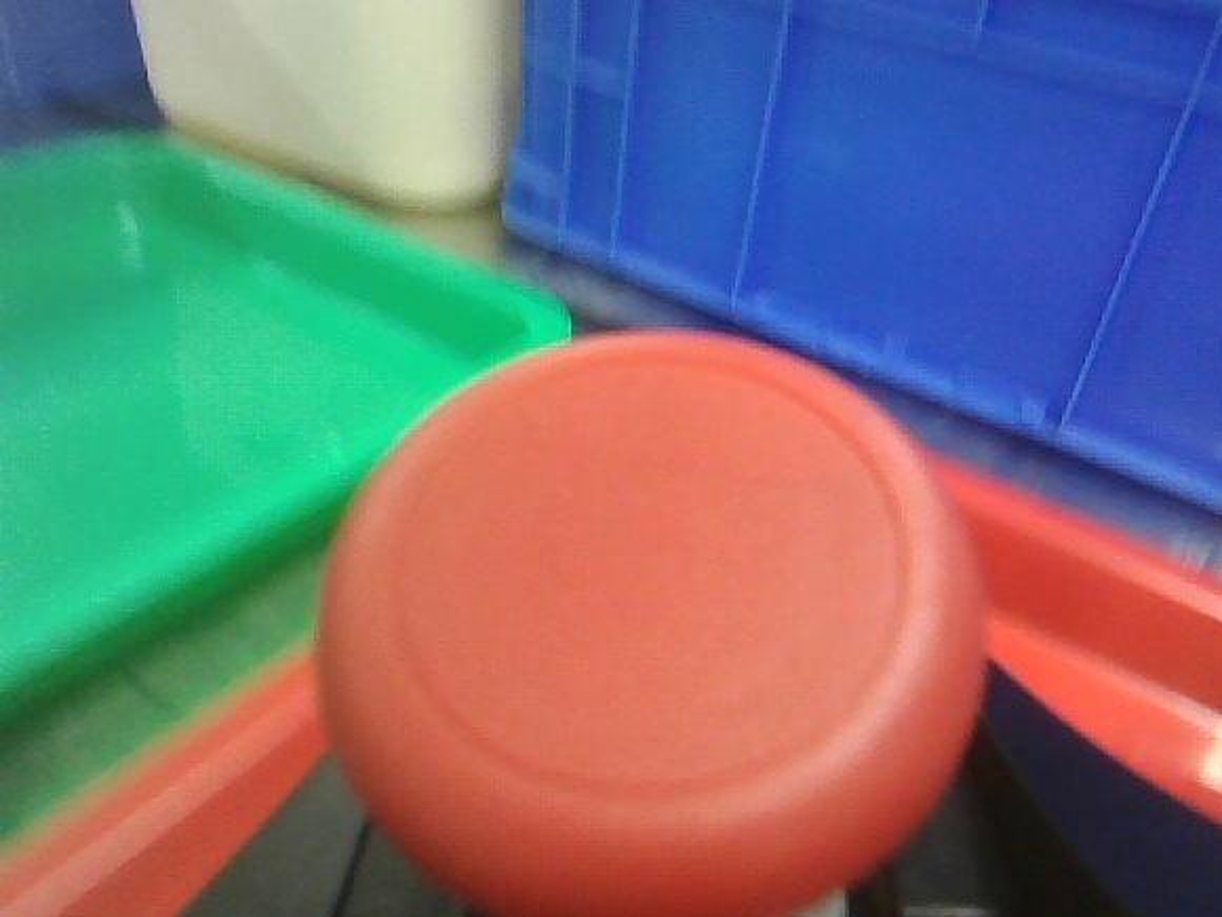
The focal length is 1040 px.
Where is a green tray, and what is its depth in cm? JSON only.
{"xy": [222, 342], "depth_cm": 37.3}
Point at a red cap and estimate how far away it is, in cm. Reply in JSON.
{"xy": [654, 633], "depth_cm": 7.1}
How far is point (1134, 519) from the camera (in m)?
0.345
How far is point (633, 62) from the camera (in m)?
0.404
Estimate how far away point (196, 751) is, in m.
0.196
